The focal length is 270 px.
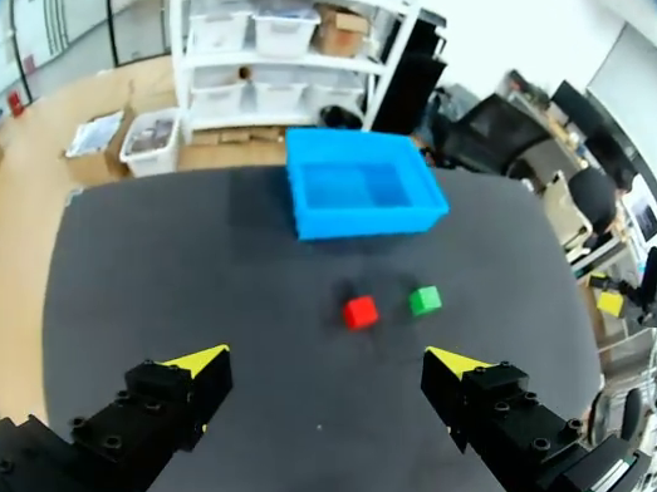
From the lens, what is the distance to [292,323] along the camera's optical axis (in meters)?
0.310

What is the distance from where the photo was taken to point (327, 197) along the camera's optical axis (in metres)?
0.418

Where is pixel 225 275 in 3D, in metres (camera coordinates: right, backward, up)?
(-0.130, -0.317, -0.037)

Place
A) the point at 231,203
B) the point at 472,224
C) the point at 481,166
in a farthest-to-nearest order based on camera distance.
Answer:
the point at 481,166 → the point at 472,224 → the point at 231,203

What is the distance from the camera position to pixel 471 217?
1.613 feet

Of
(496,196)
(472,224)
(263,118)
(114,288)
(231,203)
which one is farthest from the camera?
(263,118)

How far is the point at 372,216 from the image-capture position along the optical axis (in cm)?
34.8

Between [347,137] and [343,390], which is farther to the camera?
[347,137]

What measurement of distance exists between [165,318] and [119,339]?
72mm

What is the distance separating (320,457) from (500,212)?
23.90 inches

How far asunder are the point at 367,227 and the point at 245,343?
22.8 centimetres

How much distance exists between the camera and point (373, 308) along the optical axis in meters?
0.314

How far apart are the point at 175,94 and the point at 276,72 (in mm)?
1052

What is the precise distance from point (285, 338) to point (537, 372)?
47.1 centimetres

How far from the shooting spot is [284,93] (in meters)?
1.268

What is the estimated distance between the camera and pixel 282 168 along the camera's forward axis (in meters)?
0.432

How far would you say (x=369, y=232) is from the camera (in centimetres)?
39.6

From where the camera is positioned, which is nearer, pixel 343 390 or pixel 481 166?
pixel 343 390

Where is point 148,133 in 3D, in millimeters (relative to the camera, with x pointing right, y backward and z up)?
(-1022, -1162, 651)

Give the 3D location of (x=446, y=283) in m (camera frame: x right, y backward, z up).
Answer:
(0.190, -0.394, -0.059)

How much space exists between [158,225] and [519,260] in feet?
2.230

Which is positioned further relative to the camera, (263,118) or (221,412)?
(263,118)

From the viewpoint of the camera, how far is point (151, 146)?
3.674ft
